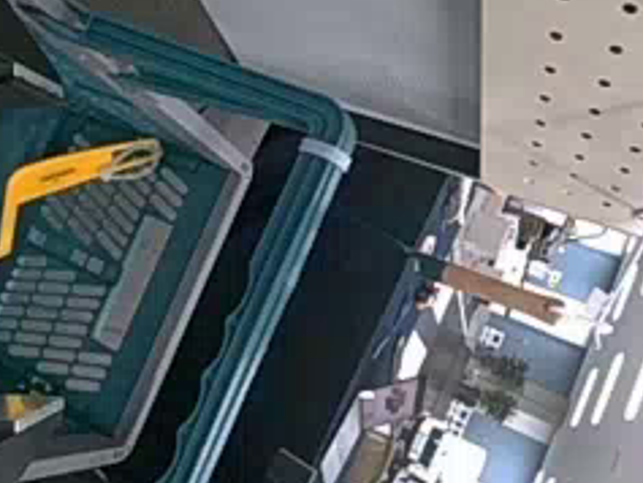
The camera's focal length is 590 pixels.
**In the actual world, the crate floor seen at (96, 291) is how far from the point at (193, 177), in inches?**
They're about 4.1 inches apart.

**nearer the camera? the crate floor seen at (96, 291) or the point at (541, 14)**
The point at (541, 14) is the nearer one.

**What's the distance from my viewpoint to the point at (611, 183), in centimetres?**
Approximately 40.5 centimetres.

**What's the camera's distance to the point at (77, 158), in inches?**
Maybe 14.2 inches.

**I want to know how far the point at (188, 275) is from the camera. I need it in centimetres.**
37.5 centimetres or so.

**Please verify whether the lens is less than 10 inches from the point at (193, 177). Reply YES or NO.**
NO

